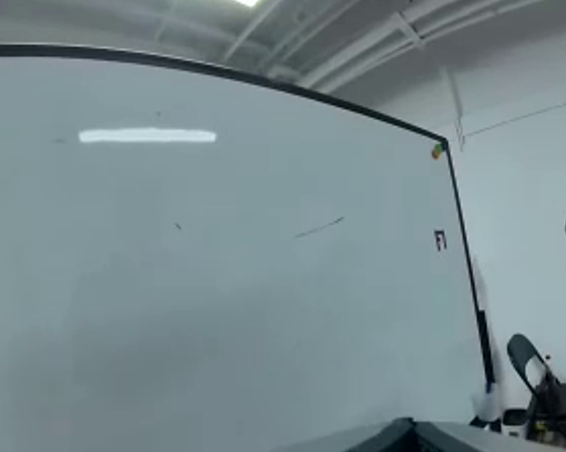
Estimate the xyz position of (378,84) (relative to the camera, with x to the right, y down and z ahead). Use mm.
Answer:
(773, -1300, 2592)

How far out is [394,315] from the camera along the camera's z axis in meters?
0.61

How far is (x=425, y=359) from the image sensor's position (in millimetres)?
628

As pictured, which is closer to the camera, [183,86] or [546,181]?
[183,86]

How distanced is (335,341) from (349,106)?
0.52 m

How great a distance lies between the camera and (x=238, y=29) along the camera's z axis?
267.6 centimetres

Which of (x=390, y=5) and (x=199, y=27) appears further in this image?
(x=199, y=27)

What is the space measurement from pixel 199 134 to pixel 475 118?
2.06 metres

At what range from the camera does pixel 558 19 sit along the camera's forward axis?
1.33 m

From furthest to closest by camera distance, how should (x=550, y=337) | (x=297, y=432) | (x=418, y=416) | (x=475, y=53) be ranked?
(x=475, y=53) > (x=550, y=337) > (x=418, y=416) > (x=297, y=432)

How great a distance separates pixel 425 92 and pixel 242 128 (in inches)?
87.24

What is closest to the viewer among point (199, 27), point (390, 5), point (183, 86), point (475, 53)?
point (183, 86)

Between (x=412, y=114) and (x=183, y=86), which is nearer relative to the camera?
(x=183, y=86)

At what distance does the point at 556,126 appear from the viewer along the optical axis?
1.36 m

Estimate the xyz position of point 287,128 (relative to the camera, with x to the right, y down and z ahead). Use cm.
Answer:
(0.2, -18.2, 59.0)

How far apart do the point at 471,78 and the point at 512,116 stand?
465mm

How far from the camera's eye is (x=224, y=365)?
17.13 inches

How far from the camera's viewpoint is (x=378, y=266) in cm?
62.5

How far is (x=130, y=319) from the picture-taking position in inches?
15.68

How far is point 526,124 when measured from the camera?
1534mm

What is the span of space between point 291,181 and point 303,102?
0.18 metres

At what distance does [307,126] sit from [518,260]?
1722mm

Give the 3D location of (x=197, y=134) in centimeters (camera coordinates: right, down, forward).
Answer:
(-13.6, -14.1, 50.3)
